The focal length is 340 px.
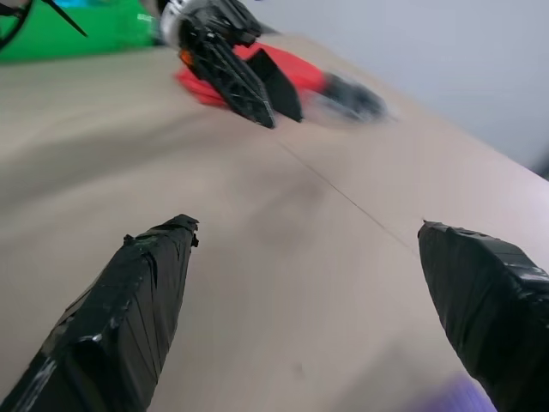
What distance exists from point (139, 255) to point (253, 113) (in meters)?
0.199

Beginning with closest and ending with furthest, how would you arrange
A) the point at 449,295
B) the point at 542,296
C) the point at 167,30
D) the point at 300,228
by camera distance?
the point at 542,296, the point at 449,295, the point at 167,30, the point at 300,228

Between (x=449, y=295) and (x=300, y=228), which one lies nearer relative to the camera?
(x=449, y=295)

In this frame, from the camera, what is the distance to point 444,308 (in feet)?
0.277

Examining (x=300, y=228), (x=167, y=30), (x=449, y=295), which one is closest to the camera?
(x=449, y=295)

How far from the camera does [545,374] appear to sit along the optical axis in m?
0.056

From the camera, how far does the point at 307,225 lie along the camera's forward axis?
34.2cm

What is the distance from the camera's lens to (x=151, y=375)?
0.070 m

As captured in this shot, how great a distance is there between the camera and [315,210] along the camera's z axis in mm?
361

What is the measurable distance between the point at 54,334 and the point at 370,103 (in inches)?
24.90

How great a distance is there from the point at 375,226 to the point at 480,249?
305mm

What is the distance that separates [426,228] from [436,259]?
12mm

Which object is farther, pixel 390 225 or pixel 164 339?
pixel 390 225

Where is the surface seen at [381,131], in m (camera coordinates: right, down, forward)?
(0.190, -0.118, 0.565)

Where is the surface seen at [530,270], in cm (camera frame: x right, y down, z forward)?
(5.0, 1.3, 6.4)

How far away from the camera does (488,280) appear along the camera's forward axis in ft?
0.223

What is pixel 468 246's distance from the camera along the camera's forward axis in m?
0.075

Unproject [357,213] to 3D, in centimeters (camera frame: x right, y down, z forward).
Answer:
(9.9, 1.2, 37.6)

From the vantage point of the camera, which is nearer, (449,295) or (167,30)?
(449,295)

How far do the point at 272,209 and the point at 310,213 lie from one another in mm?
41

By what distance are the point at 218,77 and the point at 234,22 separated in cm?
4.9

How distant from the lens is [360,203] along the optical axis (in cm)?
38.9

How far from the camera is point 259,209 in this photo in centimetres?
34.1
